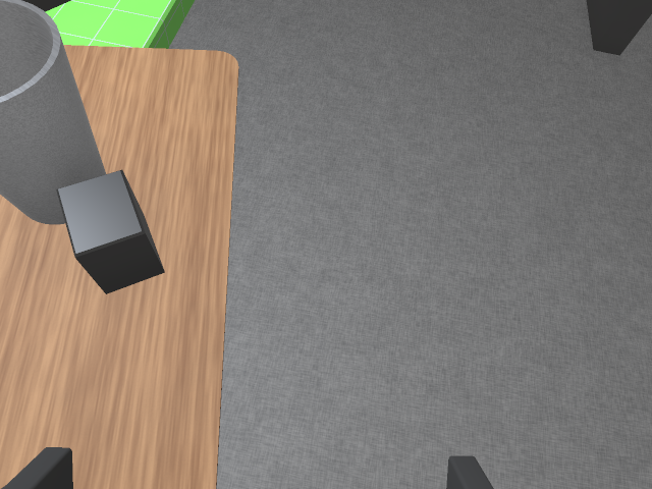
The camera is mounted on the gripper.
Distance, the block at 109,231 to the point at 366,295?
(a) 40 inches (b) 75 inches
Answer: a
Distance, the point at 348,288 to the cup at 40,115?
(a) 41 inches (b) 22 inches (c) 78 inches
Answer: a
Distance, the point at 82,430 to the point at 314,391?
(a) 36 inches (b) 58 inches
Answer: a
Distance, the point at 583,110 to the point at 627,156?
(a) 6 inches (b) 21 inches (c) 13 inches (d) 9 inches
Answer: d
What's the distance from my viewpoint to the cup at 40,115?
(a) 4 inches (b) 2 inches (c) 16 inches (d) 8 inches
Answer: d
